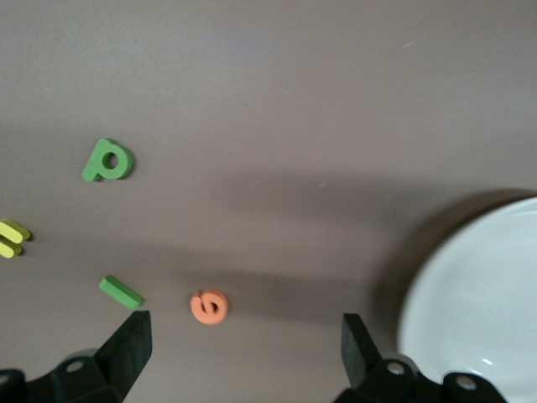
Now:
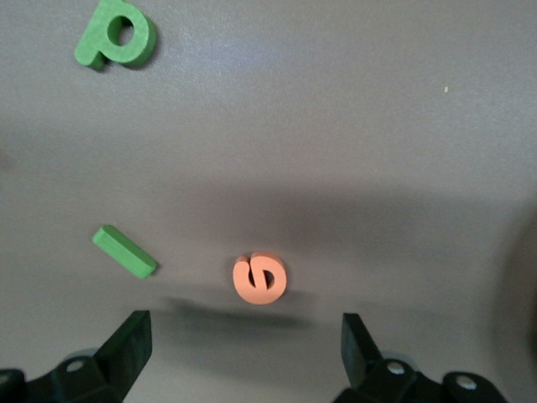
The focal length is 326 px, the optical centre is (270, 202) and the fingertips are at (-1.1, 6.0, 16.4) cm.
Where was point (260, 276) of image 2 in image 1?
[209, 306]
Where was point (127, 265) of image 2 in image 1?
[122, 301]
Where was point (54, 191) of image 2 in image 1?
[72, 255]
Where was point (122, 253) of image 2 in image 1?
[119, 294]
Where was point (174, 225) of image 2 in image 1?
[151, 274]
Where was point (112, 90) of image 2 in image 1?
[107, 192]
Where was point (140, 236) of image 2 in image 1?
[130, 281]
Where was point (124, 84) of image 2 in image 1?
[114, 188]
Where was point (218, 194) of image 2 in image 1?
[178, 253]
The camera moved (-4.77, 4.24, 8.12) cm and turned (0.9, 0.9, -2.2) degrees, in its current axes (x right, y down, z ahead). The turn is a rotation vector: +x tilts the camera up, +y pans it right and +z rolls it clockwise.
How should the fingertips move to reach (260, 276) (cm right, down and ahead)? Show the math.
Same point in image 1: (209, 306)
Lens distortion: small
With the camera's turn undone = (209, 306) rotated by (-0.9, -0.9, 2.2) degrees = (199, 309)
Disparity in x = 199 - 260 = -61 px
Pixels from centre = 199 - 270 = -71 px
Depth = (focal length · move right - pixels from centre · move ahead) / disparity = (326 · (-4.77) - (-71) · 8.12) / (-61) = (-1555.02 - (-576.52)) / (-61) = -978.5 / (-61) = 16.0 cm
Right of the camera = (x - centre x) · depth / focal length = (260 - 270) · 16.0 / 326 = -0.5 cm
Down from the camera = (y - centre y) · depth / focal length = (276 - 202) · 16.0 / 326 = 3.6 cm
From the fingertips = (right, down, depth) - fingertips = (-0.5, 3.6, 16.0) - (-1.1, 6.0, 16.4) = (0.6, -2.4, -0.4) cm
Would the fingertips close on that exact spot? no
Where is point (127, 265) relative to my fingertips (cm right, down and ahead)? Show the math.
Same point in image 1: (122, 301)
Lens distortion: small
With the camera's turn undone = (122, 301) rotated by (-0.9, -0.9, 2.2) degrees = (111, 301)
Disparity in y = 301 - 265 = 36 px
Pixels from centre = 301 - 202 = 99 px
Depth = (focal length · move down - pixels from centre · move ahead) / disparity = (326 · 4.24 - 99 · 8.12) / 36 = (1382.24 - 803.88) / 36 = 578.36 / 36 = 16.1 cm
Right of the camera = (x - centre x) · depth / focal length = (127 - 270) · 16.1 / 326 = -7.1 cm
Down from the camera = (y - centre y) · depth / focal length = (265 - 202) · 16.1 / 326 = 3.1 cm
From the fingertips = (right, down, depth) - fingertips = (-7.1, 3.1, 16.1) - (-1.1, 6.0, 16.4) = (-6.0, -2.9, -0.3) cm
Would the fingertips close on that exact spot? no
